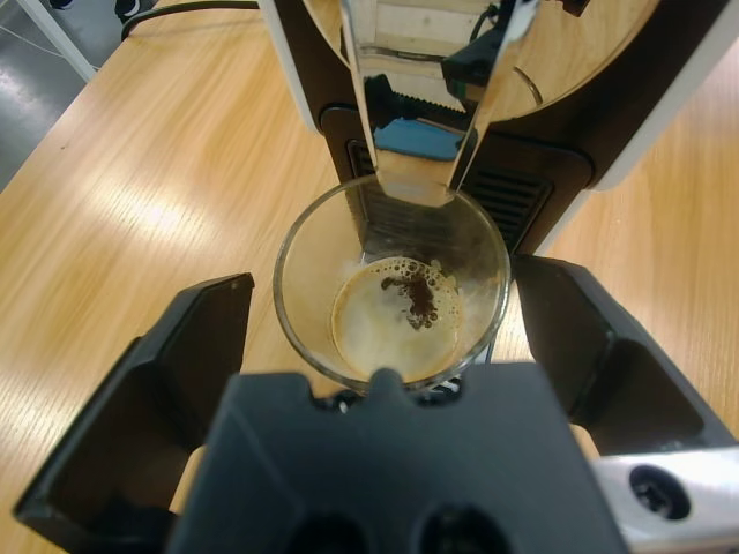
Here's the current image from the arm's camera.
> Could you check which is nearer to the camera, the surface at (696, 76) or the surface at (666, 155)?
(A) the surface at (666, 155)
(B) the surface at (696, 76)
B
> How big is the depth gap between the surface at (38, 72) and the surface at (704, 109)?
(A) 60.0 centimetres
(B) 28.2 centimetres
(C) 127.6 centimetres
C
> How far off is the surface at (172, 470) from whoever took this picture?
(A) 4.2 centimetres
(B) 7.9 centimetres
B
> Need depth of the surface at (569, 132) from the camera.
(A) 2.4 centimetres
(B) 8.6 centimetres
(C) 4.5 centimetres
B
